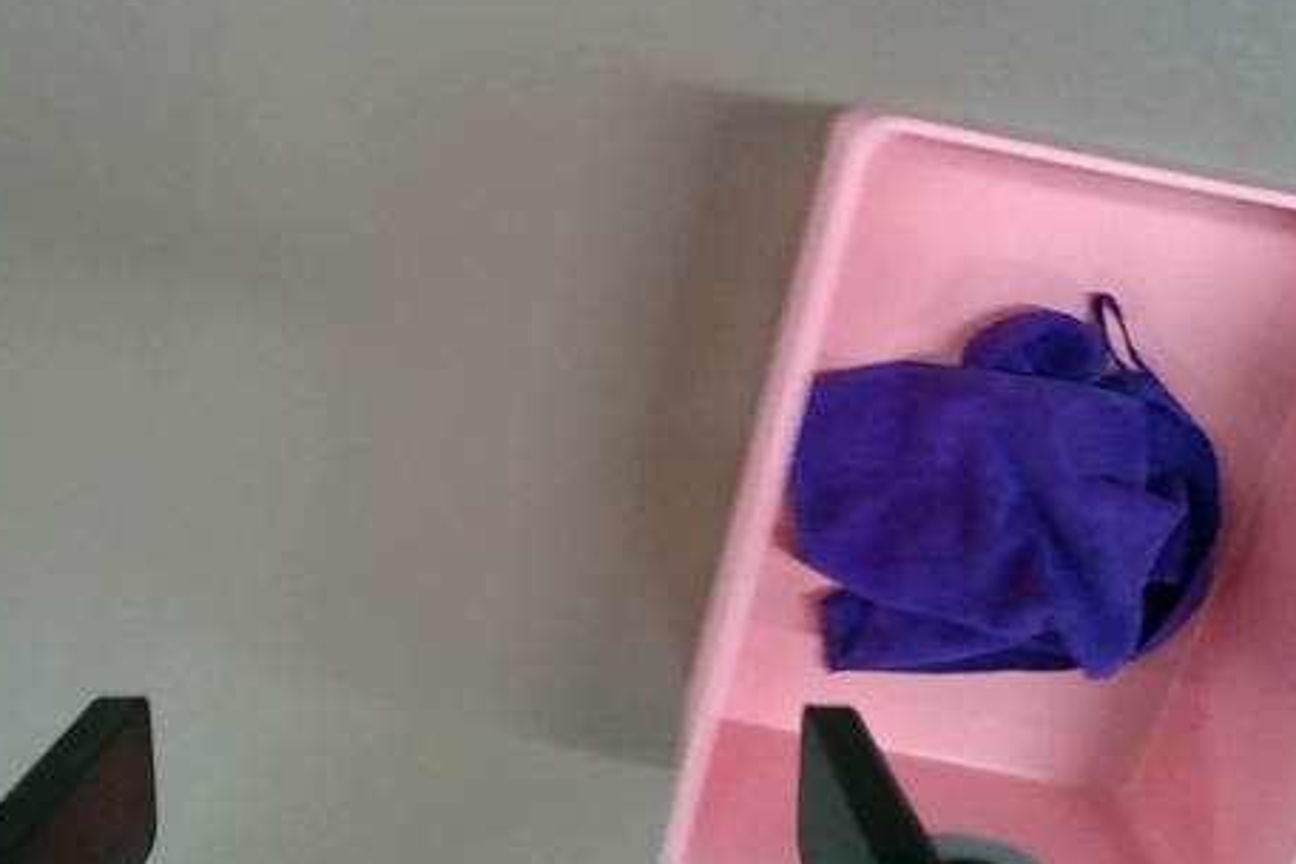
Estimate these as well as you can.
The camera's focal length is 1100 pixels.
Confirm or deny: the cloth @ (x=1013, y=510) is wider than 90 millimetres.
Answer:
Yes
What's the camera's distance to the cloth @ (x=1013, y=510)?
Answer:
457 millimetres
